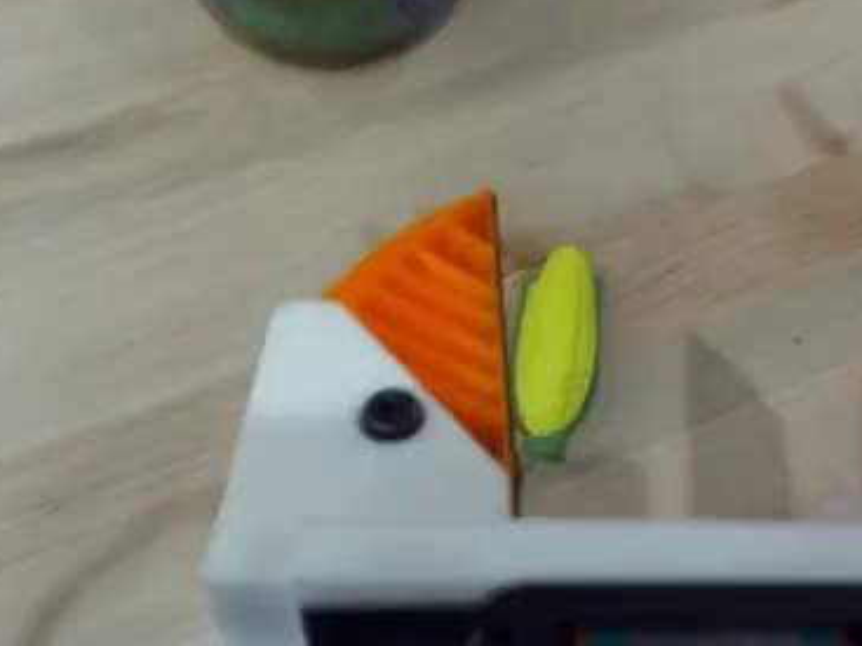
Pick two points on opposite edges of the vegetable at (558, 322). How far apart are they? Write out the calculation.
Real size ≈ 9.6 cm
Endpoints: (544, 458), (567, 246)
Apparent size = √((567 - 544)² + (458 - 246)²) = 213 px
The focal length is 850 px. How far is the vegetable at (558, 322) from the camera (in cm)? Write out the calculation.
Distance = focal length × real size / apparent size = 850 × 9.6 / 213 = 38.3 cm
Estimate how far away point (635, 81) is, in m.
0.465
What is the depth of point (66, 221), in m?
0.404
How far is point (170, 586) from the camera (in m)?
0.338
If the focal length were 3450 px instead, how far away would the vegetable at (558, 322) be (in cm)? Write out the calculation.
Distance = focal length × real size / apparent size = 3450 × 9.6 / 213 = 155.5 cm
